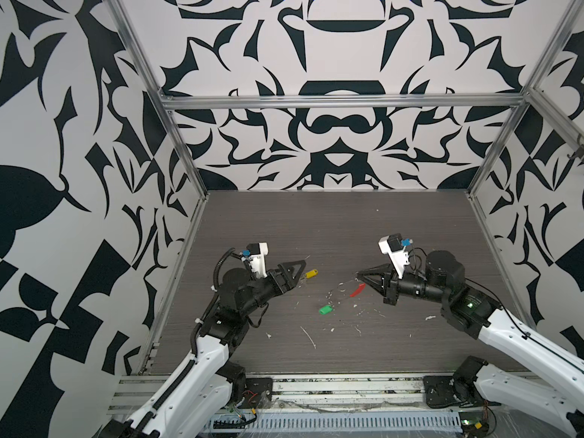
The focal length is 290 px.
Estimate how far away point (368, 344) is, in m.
0.836
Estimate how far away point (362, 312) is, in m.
0.897
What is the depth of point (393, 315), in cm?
89.9
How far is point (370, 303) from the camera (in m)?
0.909
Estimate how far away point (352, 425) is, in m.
0.709
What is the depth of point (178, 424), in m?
0.504
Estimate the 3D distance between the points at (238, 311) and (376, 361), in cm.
43.7
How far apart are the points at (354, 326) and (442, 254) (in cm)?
42.4
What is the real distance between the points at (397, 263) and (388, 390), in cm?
39.1
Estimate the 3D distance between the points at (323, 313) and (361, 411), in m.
0.258
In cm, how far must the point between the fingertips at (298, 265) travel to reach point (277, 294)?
10.4
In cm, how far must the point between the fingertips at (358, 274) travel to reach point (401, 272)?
10.5
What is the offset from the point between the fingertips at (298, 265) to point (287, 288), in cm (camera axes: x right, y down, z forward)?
-1.5, 4.0, -9.8
